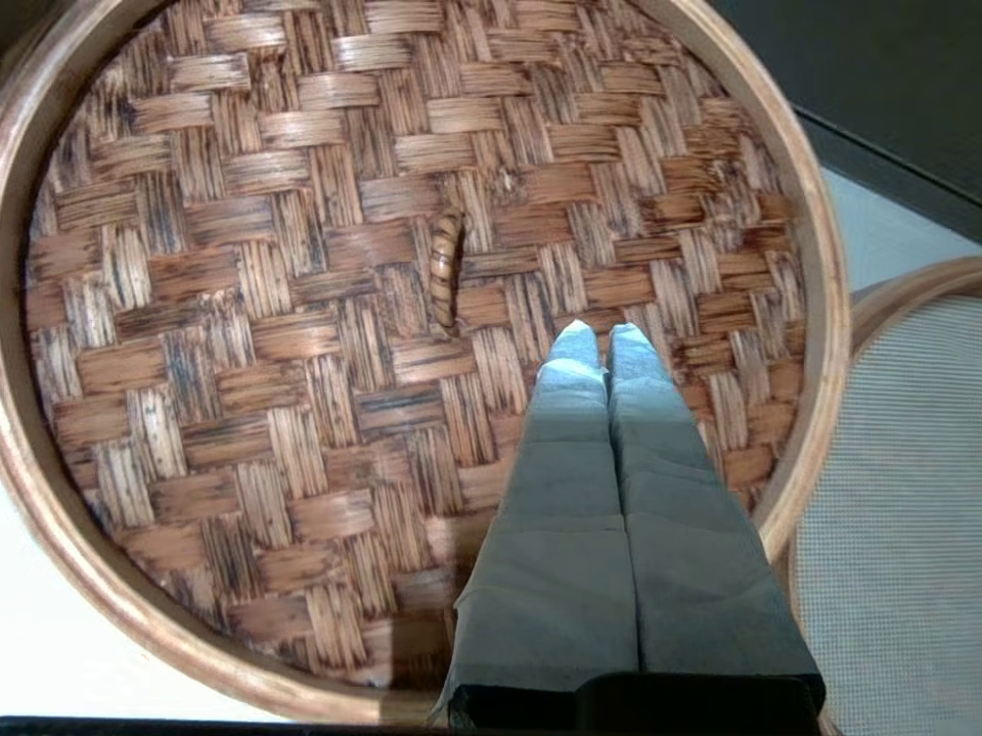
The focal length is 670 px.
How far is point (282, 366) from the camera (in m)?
0.192
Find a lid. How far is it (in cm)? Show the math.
Pixel: (297, 308)
Edge pixels: (29, 344), (804, 344)
Span in the image = 804 - 29 = 775 px
True span ≈ 24.5 cm
Distance = focal length × true span / span in the image = 670 × 24.5 / 775 = 21.2 cm
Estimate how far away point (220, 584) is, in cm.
19.0
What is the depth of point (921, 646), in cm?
29.9
